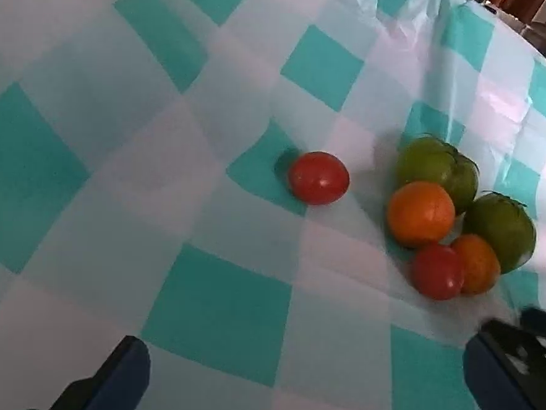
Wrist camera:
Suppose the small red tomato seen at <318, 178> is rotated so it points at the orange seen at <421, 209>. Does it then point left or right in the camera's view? right
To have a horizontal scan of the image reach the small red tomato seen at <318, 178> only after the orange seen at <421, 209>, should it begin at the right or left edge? right
